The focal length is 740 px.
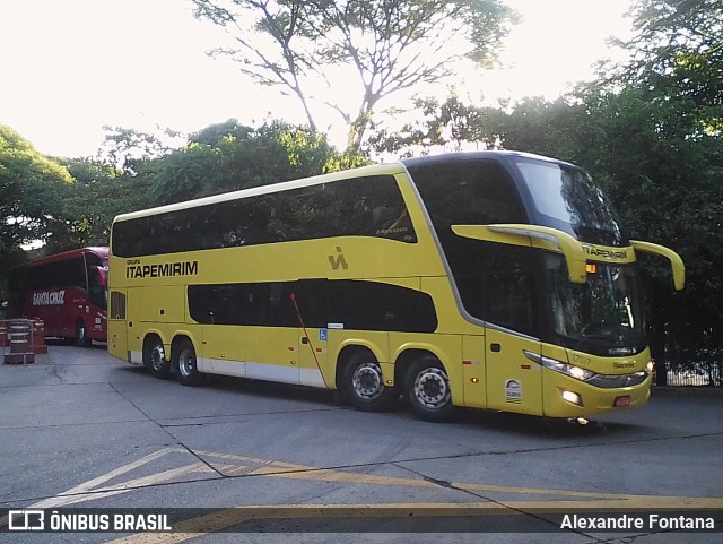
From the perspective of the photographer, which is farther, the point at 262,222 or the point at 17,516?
the point at 262,222

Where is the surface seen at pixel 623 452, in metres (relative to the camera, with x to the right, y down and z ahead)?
(3.17, 2.19, 9.02)

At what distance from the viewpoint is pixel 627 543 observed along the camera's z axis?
18.0 feet

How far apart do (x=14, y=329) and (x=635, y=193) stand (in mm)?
16764

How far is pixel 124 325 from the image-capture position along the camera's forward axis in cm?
1848

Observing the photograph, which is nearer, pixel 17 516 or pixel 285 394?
pixel 17 516

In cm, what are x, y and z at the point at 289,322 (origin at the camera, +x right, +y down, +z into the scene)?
(-132, 93, 1363)

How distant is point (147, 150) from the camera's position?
40.3 meters

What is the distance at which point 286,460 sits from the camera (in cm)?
833

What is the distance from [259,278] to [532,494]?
8.34 m

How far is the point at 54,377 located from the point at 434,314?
1055cm

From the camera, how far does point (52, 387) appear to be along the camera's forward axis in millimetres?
15438

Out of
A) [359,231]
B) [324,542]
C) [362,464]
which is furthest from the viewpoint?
[359,231]

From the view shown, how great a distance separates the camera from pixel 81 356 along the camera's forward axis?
23.7m

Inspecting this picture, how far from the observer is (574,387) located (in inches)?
377

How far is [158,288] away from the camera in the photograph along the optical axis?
17094mm

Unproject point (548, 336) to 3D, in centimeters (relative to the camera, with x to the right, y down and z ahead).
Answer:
(245, 84, 973)

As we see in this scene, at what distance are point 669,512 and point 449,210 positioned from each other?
223 inches

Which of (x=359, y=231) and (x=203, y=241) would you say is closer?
(x=359, y=231)

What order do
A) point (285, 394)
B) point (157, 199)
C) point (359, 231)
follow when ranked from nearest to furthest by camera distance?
point (359, 231), point (285, 394), point (157, 199)

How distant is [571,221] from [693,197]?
5.56 metres

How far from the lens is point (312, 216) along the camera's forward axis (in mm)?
13117

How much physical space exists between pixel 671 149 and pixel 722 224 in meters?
1.76
